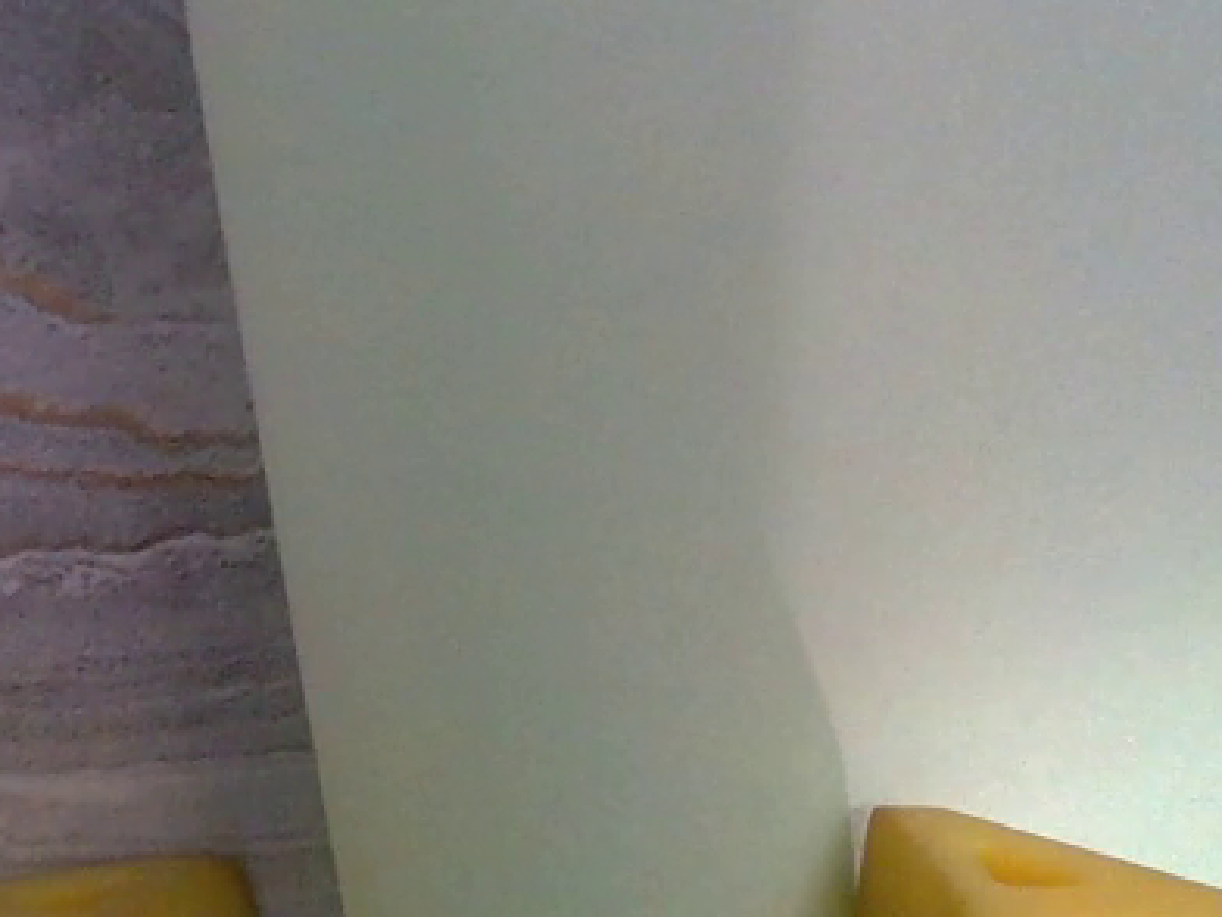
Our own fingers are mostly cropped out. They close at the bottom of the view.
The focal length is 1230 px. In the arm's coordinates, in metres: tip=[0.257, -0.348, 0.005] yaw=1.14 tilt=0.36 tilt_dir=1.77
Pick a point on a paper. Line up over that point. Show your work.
Paper: at (525, 294)
Spot straight below the gripper: (525, 880)
Offset right in the picture: about -0.001 m
Offset up in the picture: about 0.045 m
Picture right, in the arm's axes = (cos(yaw), sin(yaw)) = (cos(1.14), sin(1.14)) = (0.418, 0.909)
Picture up, in the arm's axes = (-sin(yaw), cos(yaw)) = (-0.909, 0.418)
Move = offset right * picture right + offset up * picture up = -0.001 * (0.418, 0.909) + 0.045 * (-0.909, 0.418) = (-0.041, 0.018) m
Goal = tip + move = (0.257, -0.348) + (-0.041, 0.018) = (0.216, -0.330) m
Length of the move = sqrt((-0.041)^2 + 0.018^2) = 0.045 m
Lined up to begin with (within 0.02 m)? 0.045 >= 0.02, so no
